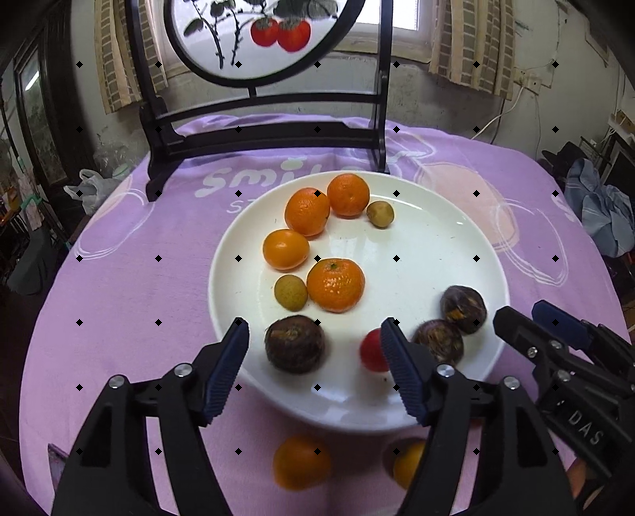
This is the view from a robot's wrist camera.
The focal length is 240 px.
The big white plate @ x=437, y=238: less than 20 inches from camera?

Yes

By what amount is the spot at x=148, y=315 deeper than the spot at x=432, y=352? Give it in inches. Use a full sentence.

The distance from the camera to the spot at x=148, y=315 exceeds that to the spot at x=432, y=352 by 1.9 inches.

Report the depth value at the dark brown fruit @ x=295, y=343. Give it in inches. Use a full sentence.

The estimated depth of the dark brown fruit @ x=295, y=343 from the camera is 5.9 inches.

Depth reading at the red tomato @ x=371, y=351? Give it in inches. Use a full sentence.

Relative to the camera, the red tomato @ x=371, y=351 sits at a depth of 5.6 inches.

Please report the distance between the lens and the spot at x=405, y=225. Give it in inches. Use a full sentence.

The spot at x=405, y=225 has a depth from the camera of 9.7 inches.

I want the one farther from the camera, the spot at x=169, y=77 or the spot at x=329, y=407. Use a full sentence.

As for the spot at x=169, y=77 and the spot at x=329, y=407, the farther away is the spot at x=169, y=77.

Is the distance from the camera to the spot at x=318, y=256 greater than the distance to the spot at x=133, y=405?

Yes

